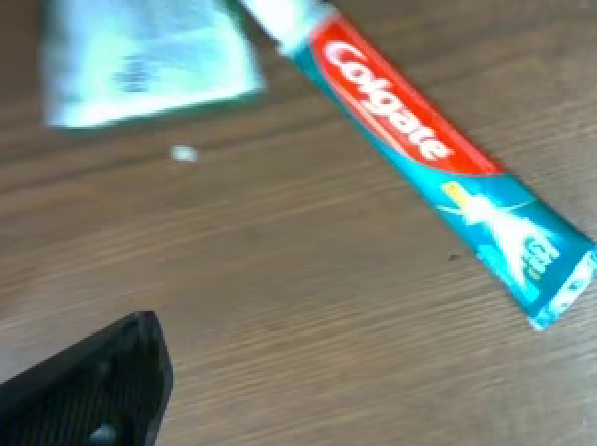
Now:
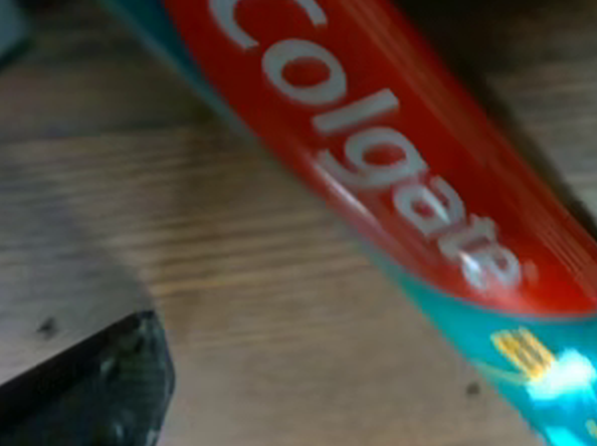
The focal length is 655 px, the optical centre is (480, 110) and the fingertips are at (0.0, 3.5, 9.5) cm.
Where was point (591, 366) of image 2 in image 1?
[492, 203]
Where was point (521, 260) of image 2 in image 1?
[446, 146]
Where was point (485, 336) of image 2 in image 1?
[438, 185]
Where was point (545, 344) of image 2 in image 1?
[466, 189]
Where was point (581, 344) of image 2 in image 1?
[483, 190]
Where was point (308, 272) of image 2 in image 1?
[367, 193]
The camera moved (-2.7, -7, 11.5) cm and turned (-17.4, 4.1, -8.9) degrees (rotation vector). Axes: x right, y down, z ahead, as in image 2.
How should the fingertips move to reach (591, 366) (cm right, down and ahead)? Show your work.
Match in image 1: (492, 203)
Lens distortion: small
Corrected for the turn = (492, 203) rotated by (17.4, -4.1, 8.9) degrees = (446, 0)
Disparity in y = 0 - 366 = -366 px
Pixels from centre = 0 - 110 = -110 px
Depth = (focal length × move down - pixels from centre × move ahead) / disparity = (655 × (-7) - (-110) × 11.5) / (-366) = (-4585 - (-1265)) / (-366) = -3320 / (-366) = 9.1 cm
Right of the camera = (x - centre x) × depth / focal length = (591 - 480) × 9.1 / 655 = 1.5 cm
Down from the camera = (y - centre y) × depth / focal length = (366 - 110) × 9.1 / 655 = 3.6 cm
From the fingertips = (right, down, depth) - fingertips = (1.5, 3.6, 9.1) - (0.0, 3.5, 9.5) = (1.5, 0.1, -0.4) cm
Between the fingers? yes
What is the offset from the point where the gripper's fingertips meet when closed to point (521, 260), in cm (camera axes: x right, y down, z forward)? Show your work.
Match in image 1: (446, 146)
Lens distortion: small
Corrected for the turn = (446, 146) rotated by (17.4, -4.1, 8.9) degrees = (407, -66)
Disparity in y = -66 - 260 = -326 px
Pixels from centre = -66 - 110 = -176 px
Depth = (focal length × move down - pixels from centre × move ahead) / disparity = (655 × (-7) - (-176) × 11.5) / (-326) = (-4585 - (-2024)) / (-326) = -2561 / (-326) = 7.9 cm
Right of the camera = (x - centre x) × depth / focal length = (521 - 480) × 7.9 / 655 = 0.5 cm
Down from the camera = (y - centre y) × depth / focal length = (260 - 110) × 7.9 / 655 = 1.8 cm
From the fingertips = (right, down, depth) - fingertips = (0.5, 1.8, 7.9) - (0.0, 3.5, 9.5) = (0.5, -1.7, -1.6) cm
Between the fingers? no
